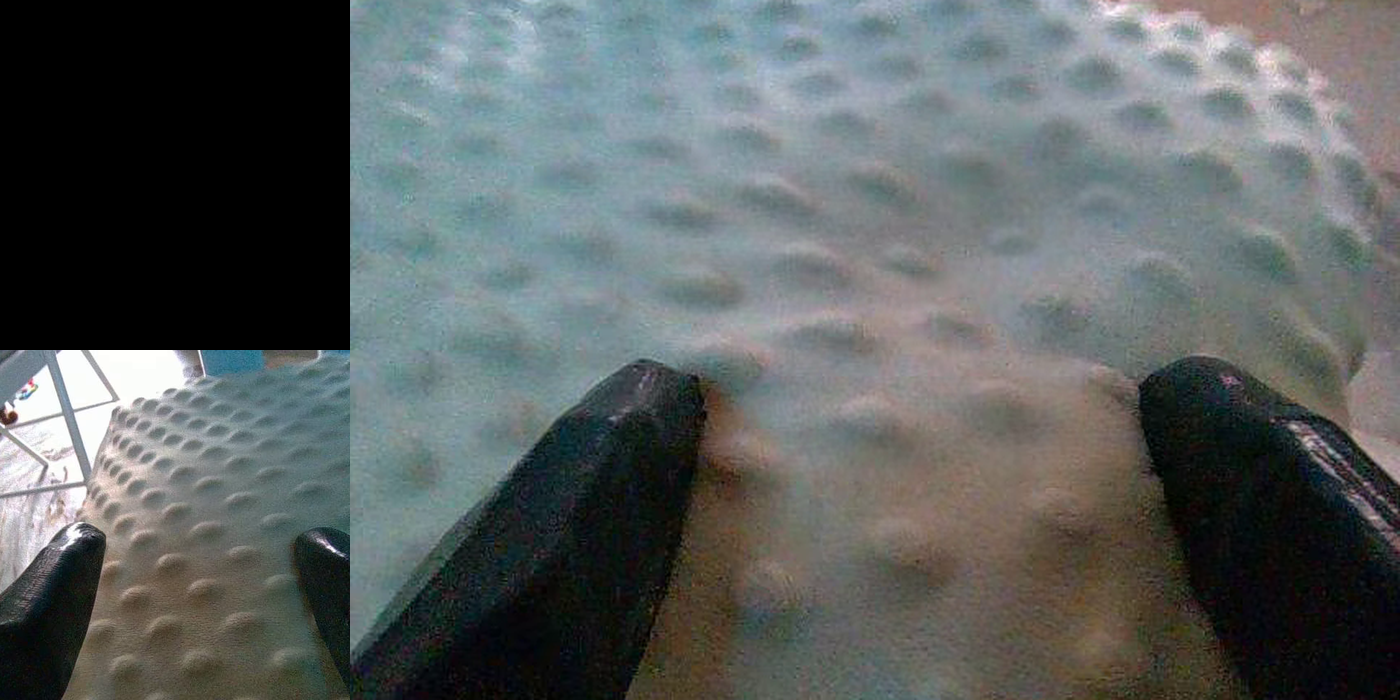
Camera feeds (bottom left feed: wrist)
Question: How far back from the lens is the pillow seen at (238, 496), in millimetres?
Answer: 127 mm

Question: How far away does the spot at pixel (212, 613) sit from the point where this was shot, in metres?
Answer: 0.098 m

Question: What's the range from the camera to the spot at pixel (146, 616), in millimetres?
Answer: 103 mm

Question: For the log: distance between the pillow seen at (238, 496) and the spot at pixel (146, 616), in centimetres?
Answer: 6.3 cm

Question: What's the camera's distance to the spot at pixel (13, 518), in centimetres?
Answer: 88.6 cm

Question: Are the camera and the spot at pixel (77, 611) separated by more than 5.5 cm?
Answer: Yes

